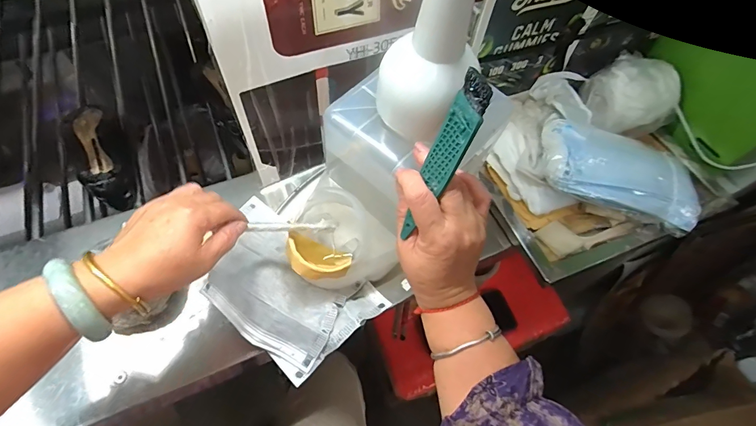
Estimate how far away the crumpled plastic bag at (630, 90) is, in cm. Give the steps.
Edge pixels: (579, 93), (681, 93)
Actual size across the view ≈ 15.0 cm
Apparent size = 681 - 579 = 102 px
Focal length ≈ 380 px
Distance = focal length × actual size / apparent size = 380 × 15.0 / 102 = 55.9 cm
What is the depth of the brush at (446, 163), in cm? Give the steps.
Edge pixels: (484, 76), (405, 240)
Actual size across the view ≈ 14.2 cm
Apparent size = √((484 - 405)² + (240 - 76)²) = 182 px
Distance = focal length × actual size / apparent size = 380 × 14.2 / 182 = 29.6 cm
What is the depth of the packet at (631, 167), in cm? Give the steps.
Edge pixels: (542, 145), (699, 204)
Actual size across the view ≈ 21.7 cm
Apparent size = √((699 - 542)² + (204 - 145)²) = 168 px
Distance = focal length × actual size / apparent size = 380 × 21.7 / 168 = 49.1 cm
